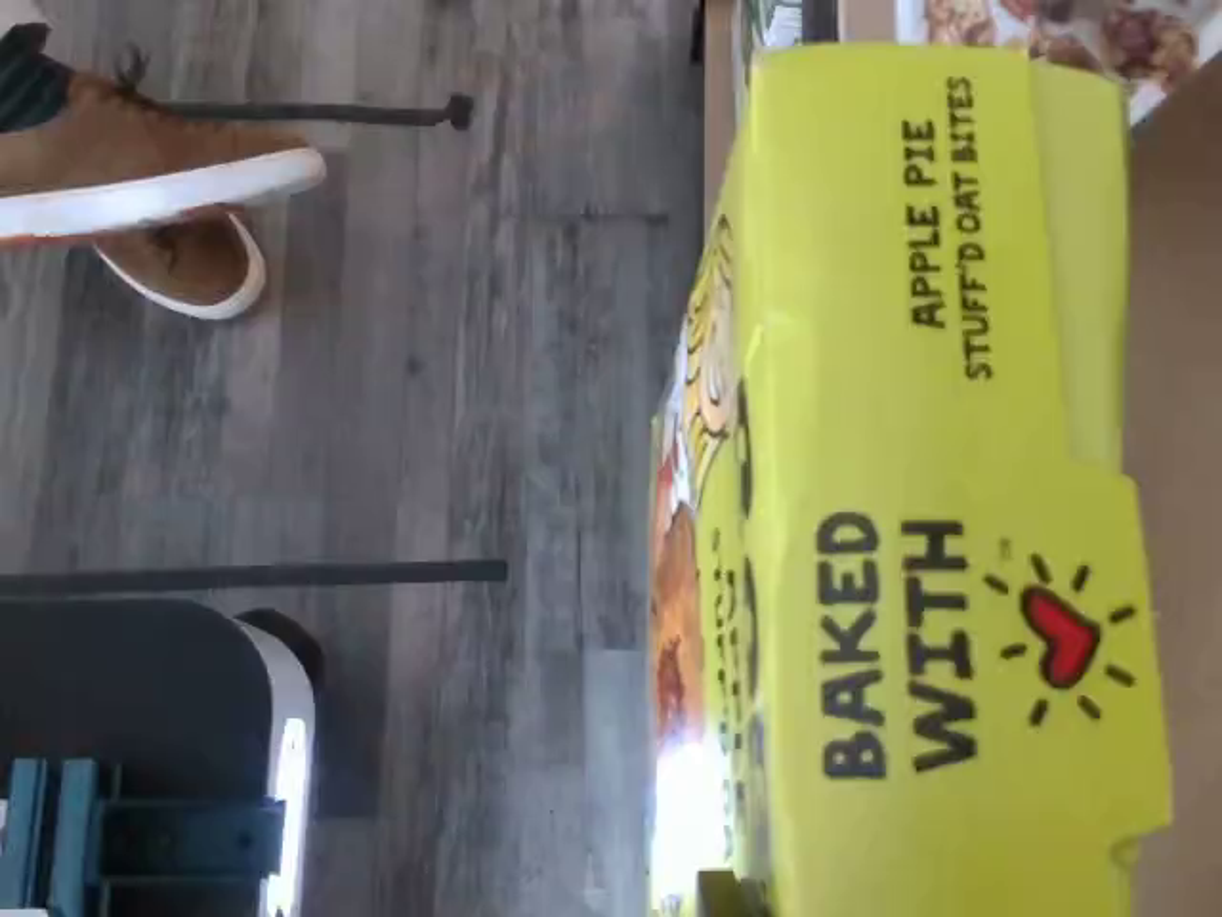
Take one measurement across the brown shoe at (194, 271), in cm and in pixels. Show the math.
Physical size ~ 11.9 cm
Edges: (130, 284), (261, 258)
Size in pixels = sqrt((261 - 130)**2 + (284 - 258)**2) = 134 px
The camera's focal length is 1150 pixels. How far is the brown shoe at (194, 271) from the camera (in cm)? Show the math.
Distance = focal length * physical size / size in pixels = 1150 * 11.9 / 134 = 102.1 cm
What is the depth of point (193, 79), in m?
1.170
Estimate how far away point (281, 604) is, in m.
1.029
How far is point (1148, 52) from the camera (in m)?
0.255
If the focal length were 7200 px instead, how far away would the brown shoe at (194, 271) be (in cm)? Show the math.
Distance = focal length * physical size / size in pixels = 7200 * 11.9 / 134 = 639.4 cm
